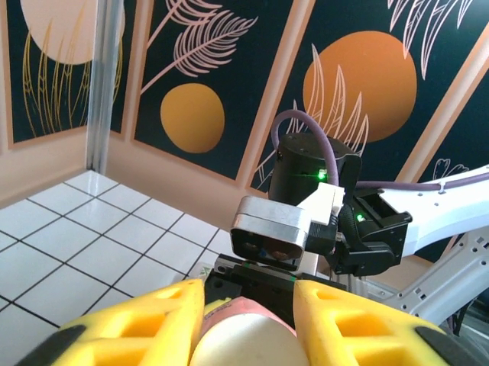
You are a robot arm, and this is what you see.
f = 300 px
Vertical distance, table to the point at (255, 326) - 15 in
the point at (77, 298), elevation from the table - 0 in
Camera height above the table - 18 in
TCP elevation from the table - 15 in
